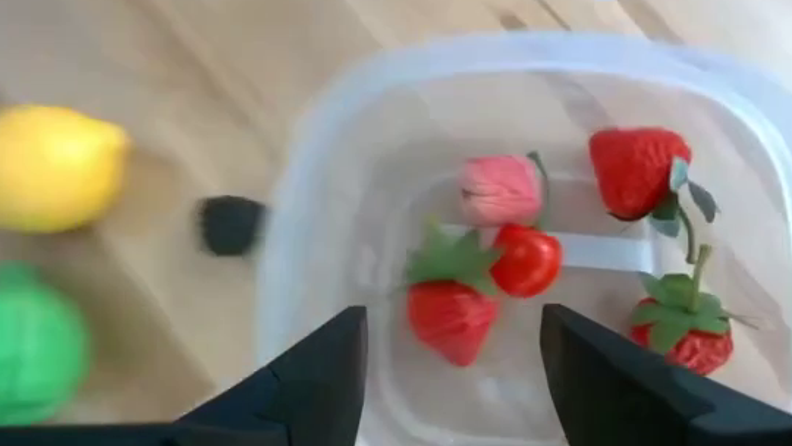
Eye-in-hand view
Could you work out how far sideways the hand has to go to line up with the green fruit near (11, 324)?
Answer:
Left: 5.3 inches.
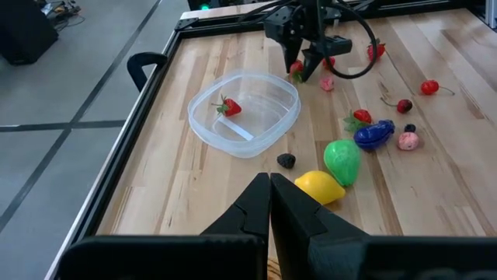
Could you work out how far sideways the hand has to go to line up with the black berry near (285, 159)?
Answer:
Right: 1.7 inches.
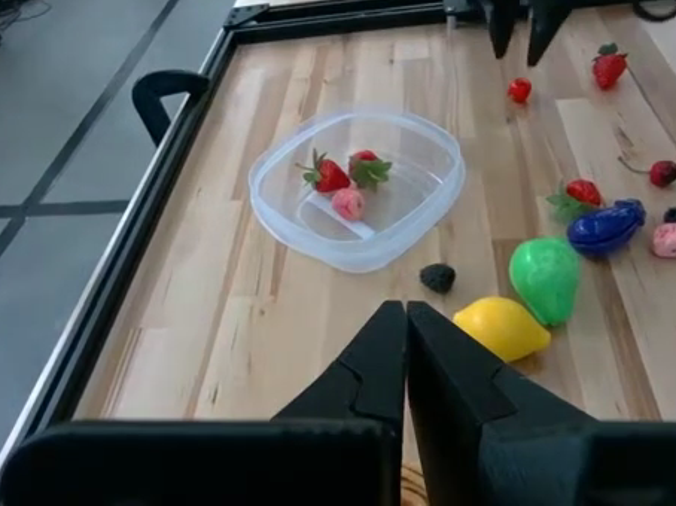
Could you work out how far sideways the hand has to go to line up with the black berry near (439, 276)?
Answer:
Right: 1.8 inches.
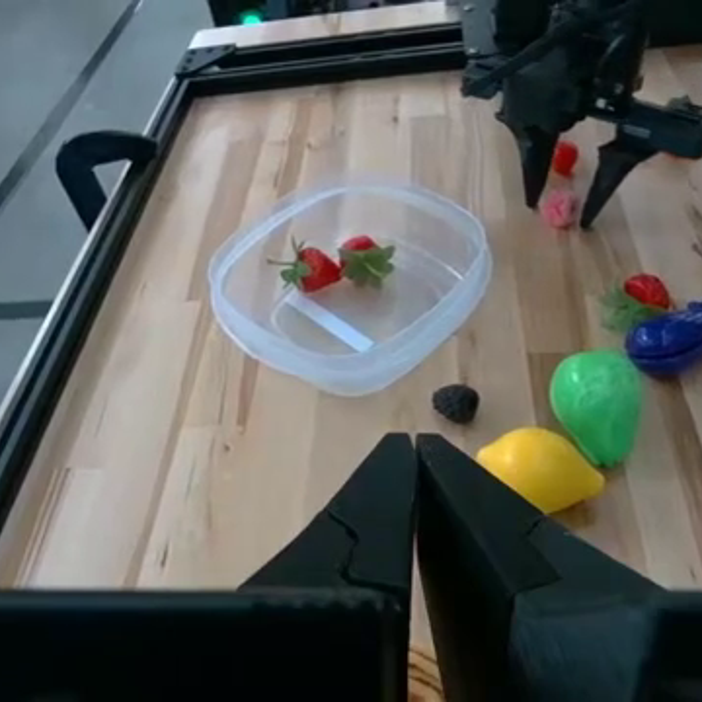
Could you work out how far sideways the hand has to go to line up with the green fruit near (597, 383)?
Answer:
Right: 4.4 inches.
